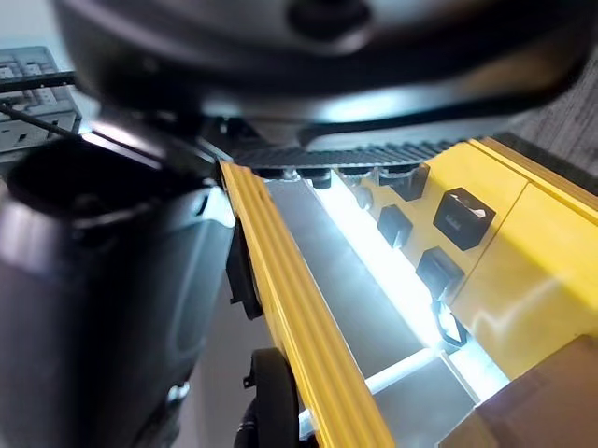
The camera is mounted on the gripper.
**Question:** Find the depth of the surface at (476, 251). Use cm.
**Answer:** 72.1 cm.

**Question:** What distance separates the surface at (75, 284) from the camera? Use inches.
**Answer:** 1.9 in.

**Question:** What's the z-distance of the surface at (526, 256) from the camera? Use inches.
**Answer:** 23.7 in.

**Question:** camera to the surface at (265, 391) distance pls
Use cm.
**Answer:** 31.2 cm.

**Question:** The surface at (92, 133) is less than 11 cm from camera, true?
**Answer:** Yes.

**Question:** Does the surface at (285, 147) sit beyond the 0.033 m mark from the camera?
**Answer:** Yes.

